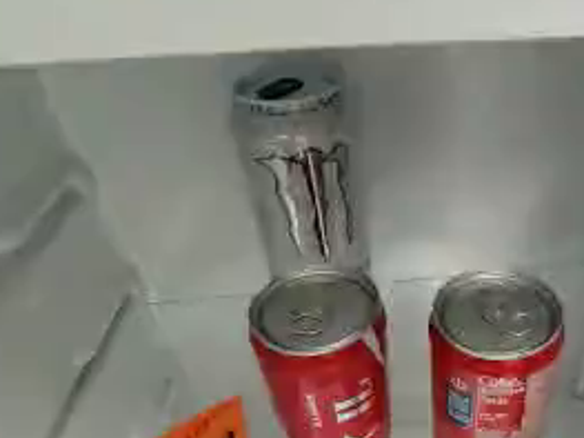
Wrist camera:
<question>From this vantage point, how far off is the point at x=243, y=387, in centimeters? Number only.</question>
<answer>46.8</answer>
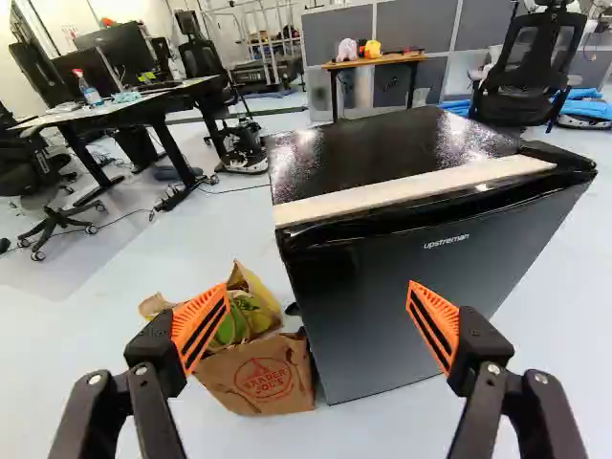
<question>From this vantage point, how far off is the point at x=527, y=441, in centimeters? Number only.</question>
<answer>8.9</answer>
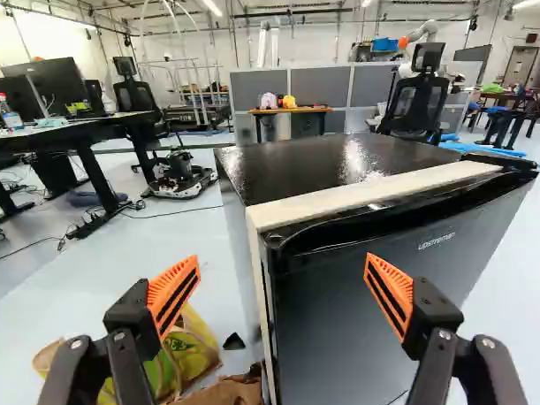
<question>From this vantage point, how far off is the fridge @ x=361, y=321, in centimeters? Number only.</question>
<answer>28.9</answer>
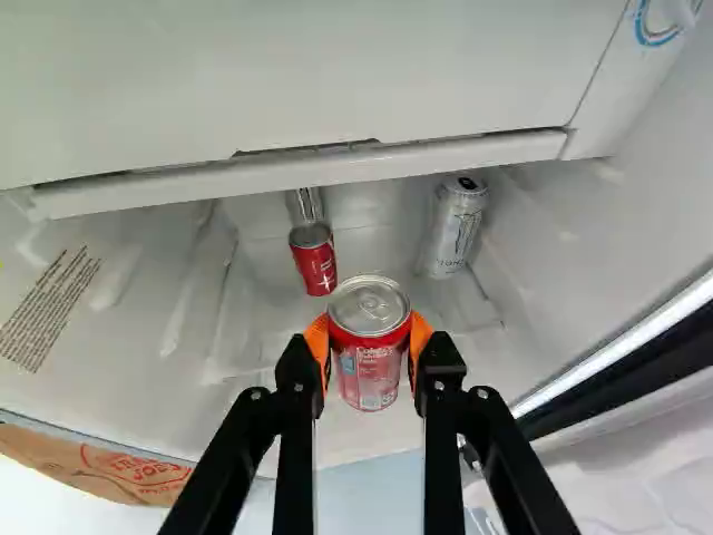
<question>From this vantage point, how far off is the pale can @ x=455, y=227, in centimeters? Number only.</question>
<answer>33.4</answer>
